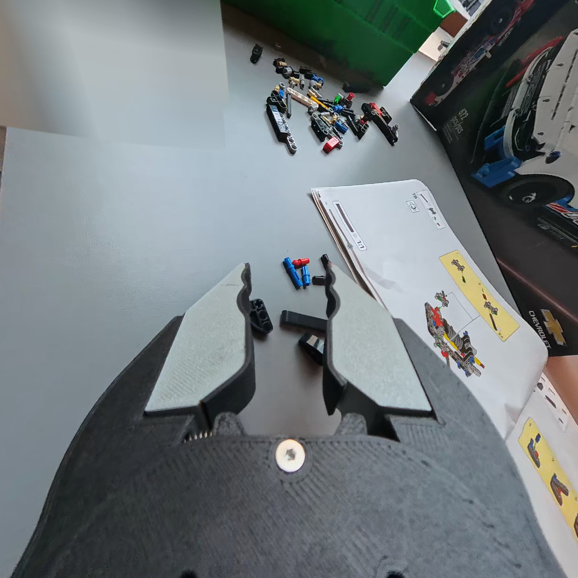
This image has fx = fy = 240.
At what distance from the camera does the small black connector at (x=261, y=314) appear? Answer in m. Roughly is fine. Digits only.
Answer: 0.16
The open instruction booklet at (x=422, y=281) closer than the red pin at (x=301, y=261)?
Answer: no
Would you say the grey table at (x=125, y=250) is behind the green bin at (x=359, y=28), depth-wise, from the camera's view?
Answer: no
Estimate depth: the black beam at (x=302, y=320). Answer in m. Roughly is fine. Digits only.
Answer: 0.17
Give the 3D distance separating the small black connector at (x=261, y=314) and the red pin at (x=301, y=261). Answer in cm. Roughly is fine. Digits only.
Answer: 5
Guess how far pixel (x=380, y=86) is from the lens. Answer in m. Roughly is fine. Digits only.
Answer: 0.38
